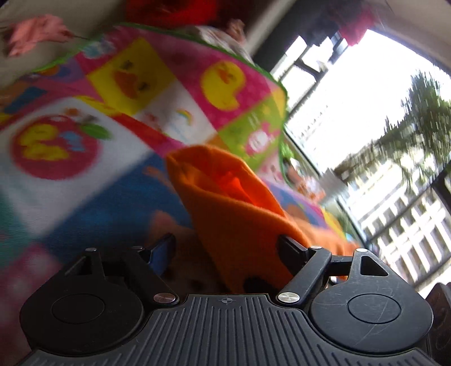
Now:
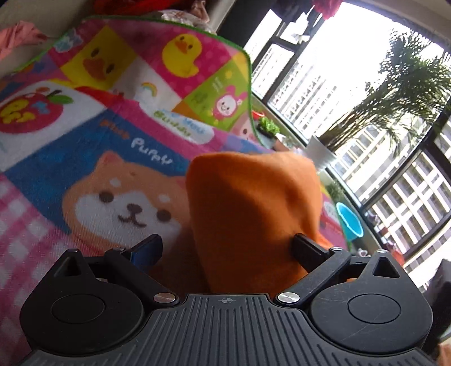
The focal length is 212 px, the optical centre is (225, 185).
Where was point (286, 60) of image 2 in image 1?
[307, 87]
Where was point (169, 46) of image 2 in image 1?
[211, 73]
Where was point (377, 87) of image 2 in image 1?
[396, 124]
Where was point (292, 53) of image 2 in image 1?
[314, 80]
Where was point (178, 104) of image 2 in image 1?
[213, 137]
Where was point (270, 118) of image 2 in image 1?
[285, 142]
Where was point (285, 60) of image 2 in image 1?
[307, 87]
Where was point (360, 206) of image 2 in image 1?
[366, 240]
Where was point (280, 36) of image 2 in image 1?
[304, 59]
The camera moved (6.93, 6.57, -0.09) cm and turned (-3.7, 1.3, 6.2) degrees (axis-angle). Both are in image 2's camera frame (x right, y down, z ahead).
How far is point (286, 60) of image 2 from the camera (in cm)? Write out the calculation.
In image 1: (307, 87)
Lens distortion: too large to triangulate
Estimated depth ≈ 255.8 cm
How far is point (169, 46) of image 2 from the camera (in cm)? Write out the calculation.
In image 1: (211, 73)
Lens distortion: too large to triangulate
Estimated depth ≈ 45.7 cm
